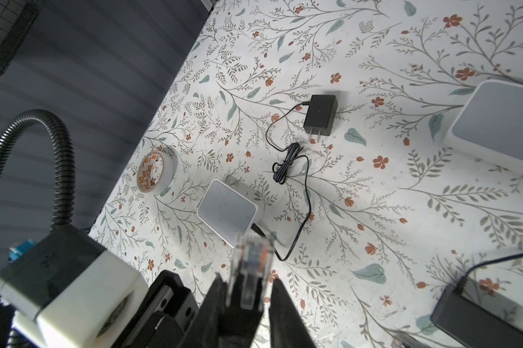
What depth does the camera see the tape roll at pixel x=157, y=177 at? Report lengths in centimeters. It's about 48.7 cm away.
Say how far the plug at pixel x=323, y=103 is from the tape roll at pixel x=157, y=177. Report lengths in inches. About 14.8 in.
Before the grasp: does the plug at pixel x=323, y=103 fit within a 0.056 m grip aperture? yes
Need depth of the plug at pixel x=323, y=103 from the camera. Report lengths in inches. Somewhere near 12.1 in.
